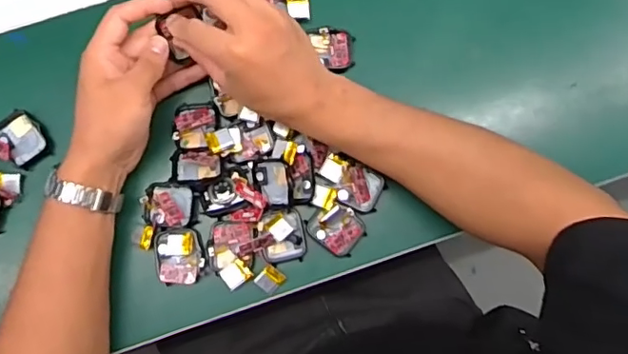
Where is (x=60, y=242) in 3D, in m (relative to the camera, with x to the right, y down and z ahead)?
(-0.188, 0.048, 0.400)

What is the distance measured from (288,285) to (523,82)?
0.908ft

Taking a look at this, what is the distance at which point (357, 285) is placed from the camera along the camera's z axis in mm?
650

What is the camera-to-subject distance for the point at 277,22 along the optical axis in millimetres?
391

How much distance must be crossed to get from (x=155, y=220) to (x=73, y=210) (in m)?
0.068

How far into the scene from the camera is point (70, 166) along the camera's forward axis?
1.322 ft

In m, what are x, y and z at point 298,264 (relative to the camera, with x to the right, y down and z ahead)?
(-0.013, 0.074, 0.457)

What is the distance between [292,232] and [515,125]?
0.222 meters

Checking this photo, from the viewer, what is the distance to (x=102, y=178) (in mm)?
408

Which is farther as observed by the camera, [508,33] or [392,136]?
[508,33]

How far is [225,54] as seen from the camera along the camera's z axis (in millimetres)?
379

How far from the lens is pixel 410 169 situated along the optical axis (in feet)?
1.363

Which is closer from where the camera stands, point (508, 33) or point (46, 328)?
point (46, 328)

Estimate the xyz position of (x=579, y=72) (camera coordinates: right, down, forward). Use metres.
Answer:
(0.239, -0.093, 0.482)

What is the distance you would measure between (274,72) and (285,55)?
0.050ft

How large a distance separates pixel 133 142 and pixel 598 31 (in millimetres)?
417

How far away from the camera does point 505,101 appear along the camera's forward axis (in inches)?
19.02

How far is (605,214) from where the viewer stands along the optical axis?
390mm

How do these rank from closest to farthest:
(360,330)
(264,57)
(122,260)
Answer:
(264,57), (122,260), (360,330)

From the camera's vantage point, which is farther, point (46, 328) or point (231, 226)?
point (231, 226)

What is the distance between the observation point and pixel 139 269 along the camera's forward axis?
0.459 meters

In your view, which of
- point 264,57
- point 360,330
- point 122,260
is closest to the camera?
point 264,57

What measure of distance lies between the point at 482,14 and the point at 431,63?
0.063 m
